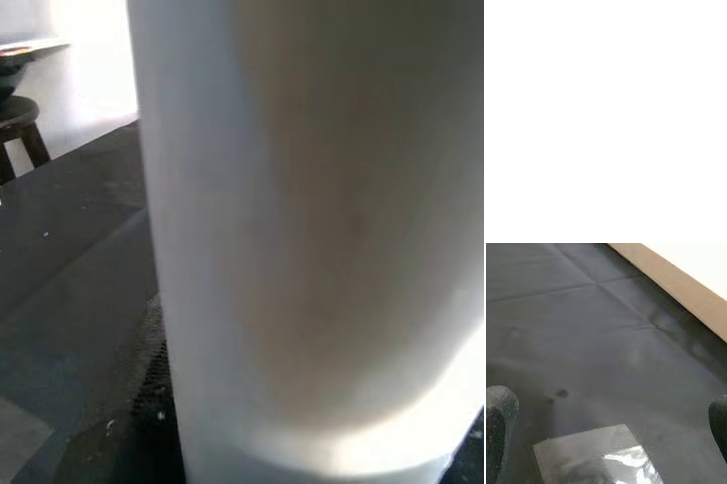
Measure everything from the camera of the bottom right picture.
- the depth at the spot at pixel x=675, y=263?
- 324 mm
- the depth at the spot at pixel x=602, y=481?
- 165 mm
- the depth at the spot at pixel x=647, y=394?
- 226 mm
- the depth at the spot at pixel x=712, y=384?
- 234 mm
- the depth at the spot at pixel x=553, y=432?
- 195 mm
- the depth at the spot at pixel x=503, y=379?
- 237 mm
